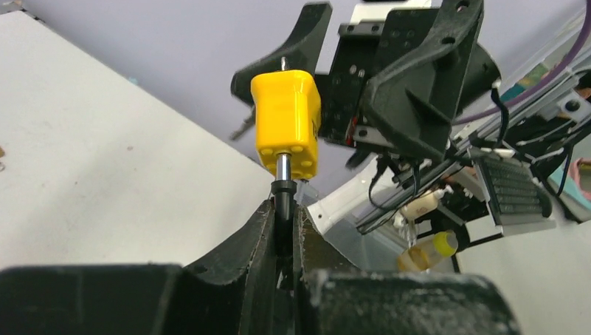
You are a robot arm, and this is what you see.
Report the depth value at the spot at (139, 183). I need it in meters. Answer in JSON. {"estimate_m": 0.624}
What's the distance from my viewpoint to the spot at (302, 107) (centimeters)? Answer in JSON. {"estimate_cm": 13.4}
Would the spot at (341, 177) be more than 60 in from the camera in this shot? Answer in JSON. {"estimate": false}
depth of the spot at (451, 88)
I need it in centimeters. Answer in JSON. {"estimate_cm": 18.4}
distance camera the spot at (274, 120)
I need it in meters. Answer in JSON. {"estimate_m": 0.133}
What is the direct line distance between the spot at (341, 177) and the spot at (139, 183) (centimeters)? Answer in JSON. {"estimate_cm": 51.3}
